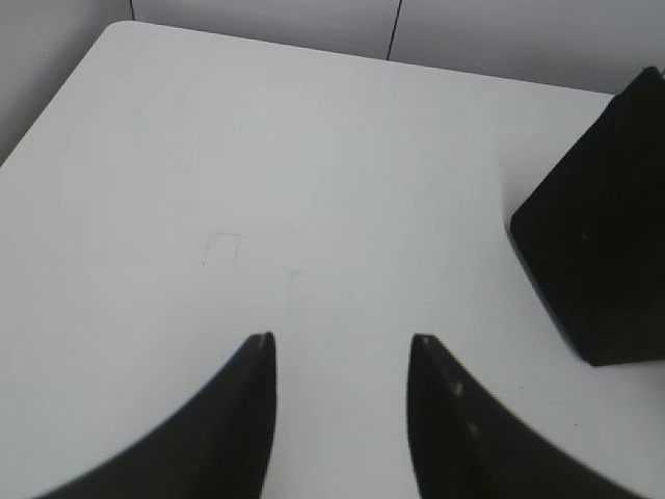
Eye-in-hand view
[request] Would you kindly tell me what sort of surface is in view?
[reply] A plain white flat surface
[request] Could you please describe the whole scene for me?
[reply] The view shows a wide, mostly bare white surface with a few faint marks on it. A black, angular object sits at the right edge and is partly out of view. Two dark gripper fingers reach in from the bottom.
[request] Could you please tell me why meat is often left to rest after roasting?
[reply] Resting helps the meat keep more of its juices when it is cut.
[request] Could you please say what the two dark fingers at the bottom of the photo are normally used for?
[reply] They are normally used for grasping and holding objects.
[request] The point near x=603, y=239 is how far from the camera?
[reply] The depth is 0.384 meters.
